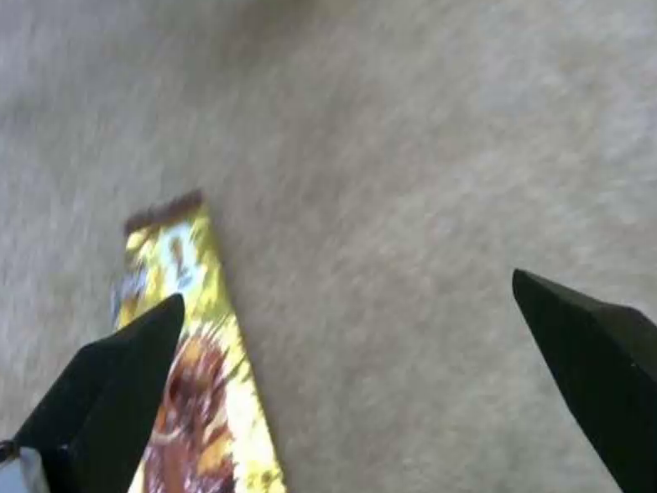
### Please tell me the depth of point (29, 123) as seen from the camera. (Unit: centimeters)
28.3

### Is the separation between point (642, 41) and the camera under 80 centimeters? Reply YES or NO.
YES

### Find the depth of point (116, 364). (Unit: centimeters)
8.9

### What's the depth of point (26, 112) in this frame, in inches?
11.3

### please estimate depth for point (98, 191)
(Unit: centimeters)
26.3

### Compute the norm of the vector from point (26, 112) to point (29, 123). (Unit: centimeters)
1.0

